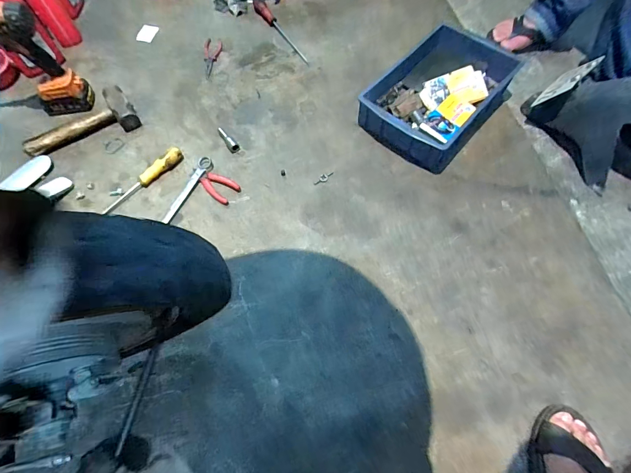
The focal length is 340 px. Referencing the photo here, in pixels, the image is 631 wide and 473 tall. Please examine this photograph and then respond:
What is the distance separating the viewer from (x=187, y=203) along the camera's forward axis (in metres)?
0.748

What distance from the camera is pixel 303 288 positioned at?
0.661 meters

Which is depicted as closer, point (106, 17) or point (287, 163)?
point (287, 163)

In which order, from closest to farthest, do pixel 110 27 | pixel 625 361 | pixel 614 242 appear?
pixel 625 361 → pixel 614 242 → pixel 110 27

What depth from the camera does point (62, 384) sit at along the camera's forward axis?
1.135 feet

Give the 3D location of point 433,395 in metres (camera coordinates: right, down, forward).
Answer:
(0.205, 0.276, 0.585)

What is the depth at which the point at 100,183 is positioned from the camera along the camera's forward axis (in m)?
0.774

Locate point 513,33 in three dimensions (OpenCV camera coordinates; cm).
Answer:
(59.0, -60.6, 100.4)

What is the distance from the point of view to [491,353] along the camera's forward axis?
0.614 metres

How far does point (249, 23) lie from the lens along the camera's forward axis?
3.410 ft

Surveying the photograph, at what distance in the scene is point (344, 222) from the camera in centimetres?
72.5

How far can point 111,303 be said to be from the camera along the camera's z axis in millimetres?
264

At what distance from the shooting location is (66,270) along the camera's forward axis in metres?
0.225

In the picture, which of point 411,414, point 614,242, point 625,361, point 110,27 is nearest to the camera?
point 411,414

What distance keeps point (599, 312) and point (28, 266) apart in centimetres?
88.0

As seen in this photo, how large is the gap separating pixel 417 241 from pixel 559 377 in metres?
0.343

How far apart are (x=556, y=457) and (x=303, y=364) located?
16.31 inches

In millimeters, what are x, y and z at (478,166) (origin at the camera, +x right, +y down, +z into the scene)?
(386, -165, 796)

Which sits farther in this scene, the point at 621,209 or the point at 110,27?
the point at 110,27

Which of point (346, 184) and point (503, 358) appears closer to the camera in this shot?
point (503, 358)

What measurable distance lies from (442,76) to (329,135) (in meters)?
0.339

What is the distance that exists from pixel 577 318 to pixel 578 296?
4.7 cm

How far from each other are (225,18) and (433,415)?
3.945 ft
